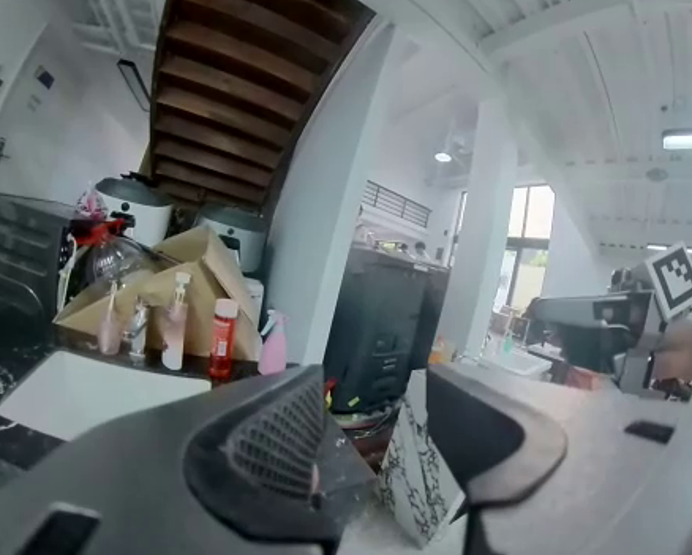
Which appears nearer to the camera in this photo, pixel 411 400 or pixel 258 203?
pixel 411 400

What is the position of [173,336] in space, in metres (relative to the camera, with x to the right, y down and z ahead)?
(-0.464, 0.164, 0.575)

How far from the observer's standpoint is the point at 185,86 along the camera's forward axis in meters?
1.355

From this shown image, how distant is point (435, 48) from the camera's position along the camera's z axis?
40.13 inches

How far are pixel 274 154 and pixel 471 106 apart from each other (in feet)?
6.075

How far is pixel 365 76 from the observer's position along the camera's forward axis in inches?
45.55

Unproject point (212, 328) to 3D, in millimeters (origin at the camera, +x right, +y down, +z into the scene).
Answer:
(-402, 157, 681)

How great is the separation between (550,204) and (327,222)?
487.7 cm

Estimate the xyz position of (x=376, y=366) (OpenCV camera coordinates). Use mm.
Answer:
(166, 502, 1306)

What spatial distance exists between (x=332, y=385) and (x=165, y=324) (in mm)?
907

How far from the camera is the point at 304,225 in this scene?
1.493 meters

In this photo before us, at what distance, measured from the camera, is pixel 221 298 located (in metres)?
0.667

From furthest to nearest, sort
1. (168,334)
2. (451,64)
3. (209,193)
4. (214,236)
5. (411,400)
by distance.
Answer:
(209,193)
(451,64)
(411,400)
(214,236)
(168,334)

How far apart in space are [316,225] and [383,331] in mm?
689

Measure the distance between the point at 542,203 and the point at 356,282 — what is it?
4810mm

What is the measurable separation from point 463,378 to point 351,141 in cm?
125.4

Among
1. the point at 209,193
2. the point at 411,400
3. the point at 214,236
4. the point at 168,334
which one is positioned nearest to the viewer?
the point at 168,334

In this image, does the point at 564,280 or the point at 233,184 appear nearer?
the point at 233,184

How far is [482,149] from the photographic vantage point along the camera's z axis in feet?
4.439

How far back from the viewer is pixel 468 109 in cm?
157.0

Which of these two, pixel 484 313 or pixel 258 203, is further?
pixel 258 203

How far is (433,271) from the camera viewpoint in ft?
4.585

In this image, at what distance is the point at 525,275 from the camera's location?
414.4 cm
